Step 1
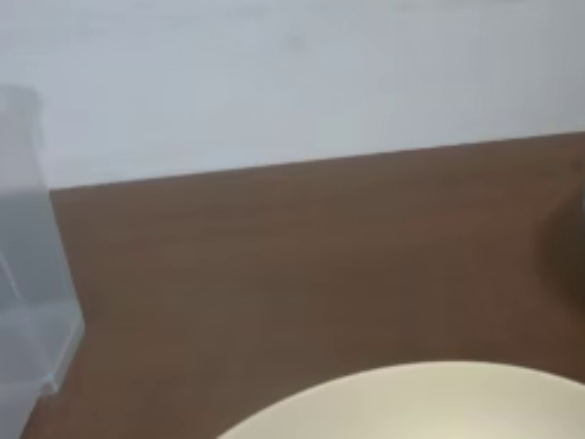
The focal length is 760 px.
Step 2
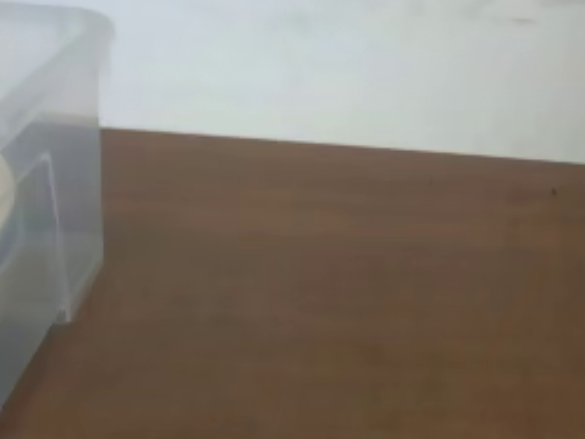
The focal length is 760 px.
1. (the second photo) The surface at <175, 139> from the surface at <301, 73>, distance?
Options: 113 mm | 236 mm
113 mm
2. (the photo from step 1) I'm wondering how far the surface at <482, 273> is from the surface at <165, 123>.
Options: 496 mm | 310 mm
310 mm
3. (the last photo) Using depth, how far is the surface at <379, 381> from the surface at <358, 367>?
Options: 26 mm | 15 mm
15 mm
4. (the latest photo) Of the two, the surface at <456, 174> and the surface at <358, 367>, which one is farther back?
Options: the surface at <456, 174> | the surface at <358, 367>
the surface at <456, 174>
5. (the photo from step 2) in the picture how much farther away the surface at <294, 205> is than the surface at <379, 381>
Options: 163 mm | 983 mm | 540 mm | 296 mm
163 mm
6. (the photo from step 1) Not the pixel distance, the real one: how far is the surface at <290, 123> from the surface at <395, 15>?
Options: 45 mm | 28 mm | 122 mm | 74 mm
122 mm
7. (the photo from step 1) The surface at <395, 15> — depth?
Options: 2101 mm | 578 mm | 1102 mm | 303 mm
578 mm
